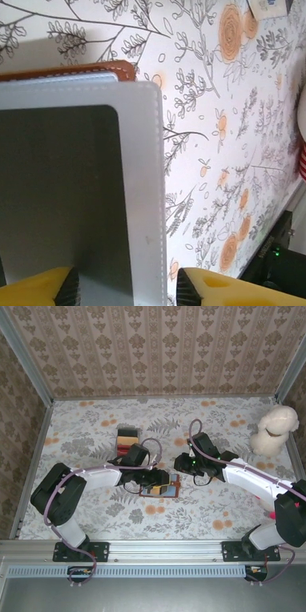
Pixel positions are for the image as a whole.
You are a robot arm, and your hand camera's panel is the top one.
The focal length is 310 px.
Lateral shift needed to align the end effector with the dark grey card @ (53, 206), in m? left: 0.022 m
